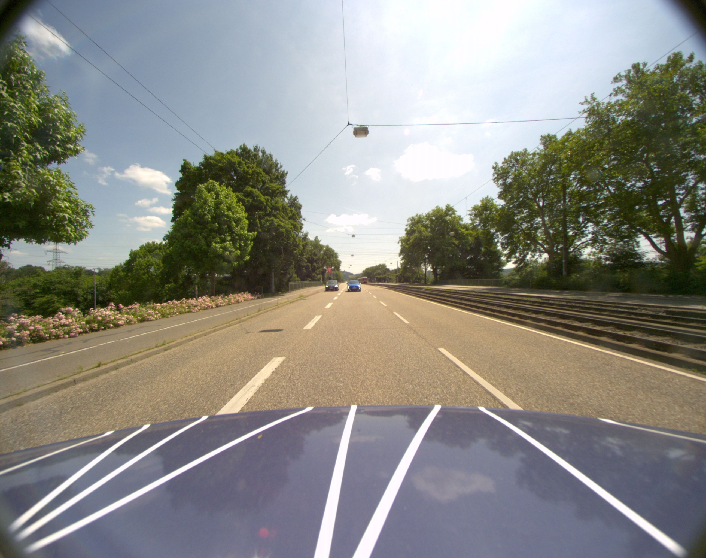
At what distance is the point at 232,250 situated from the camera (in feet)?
51.8

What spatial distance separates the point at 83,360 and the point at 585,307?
19062mm

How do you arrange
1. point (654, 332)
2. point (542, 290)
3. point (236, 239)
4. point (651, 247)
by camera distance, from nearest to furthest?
point (654, 332) → point (236, 239) → point (651, 247) → point (542, 290)

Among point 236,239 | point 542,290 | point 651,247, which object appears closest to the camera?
point 236,239

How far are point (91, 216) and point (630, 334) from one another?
644 inches

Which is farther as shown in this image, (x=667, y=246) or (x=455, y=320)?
(x=667, y=246)

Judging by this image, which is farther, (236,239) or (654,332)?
(236,239)

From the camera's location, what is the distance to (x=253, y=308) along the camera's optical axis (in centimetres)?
1468

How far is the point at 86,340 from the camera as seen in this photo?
7.09 m

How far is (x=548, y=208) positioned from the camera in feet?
102

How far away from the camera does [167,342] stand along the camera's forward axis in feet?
22.4

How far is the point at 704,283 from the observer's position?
51.0 feet

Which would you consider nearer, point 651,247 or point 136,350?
point 136,350

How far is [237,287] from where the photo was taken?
25953 mm

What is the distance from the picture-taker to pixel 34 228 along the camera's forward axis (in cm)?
599

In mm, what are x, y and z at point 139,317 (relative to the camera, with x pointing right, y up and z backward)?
(-8063, -1340, -9307)

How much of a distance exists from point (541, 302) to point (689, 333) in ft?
26.3

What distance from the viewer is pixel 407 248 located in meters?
60.9

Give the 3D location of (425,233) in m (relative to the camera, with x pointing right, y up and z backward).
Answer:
(17.09, 11.55, -59.99)

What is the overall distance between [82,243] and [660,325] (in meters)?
18.9

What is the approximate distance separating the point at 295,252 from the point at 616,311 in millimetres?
23744

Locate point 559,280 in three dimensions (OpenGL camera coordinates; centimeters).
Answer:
(2247, 14, -2710)

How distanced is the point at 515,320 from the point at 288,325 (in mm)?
8880
